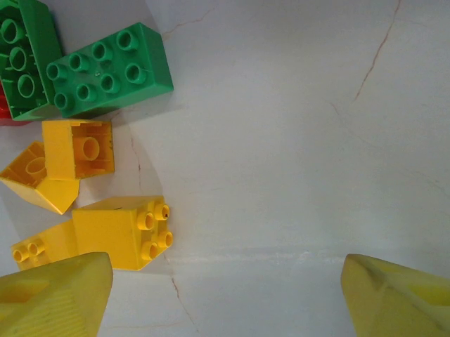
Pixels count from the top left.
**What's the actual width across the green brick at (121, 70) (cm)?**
3.5

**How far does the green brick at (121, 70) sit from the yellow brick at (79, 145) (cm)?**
4.6

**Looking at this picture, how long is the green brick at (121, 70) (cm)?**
6.5

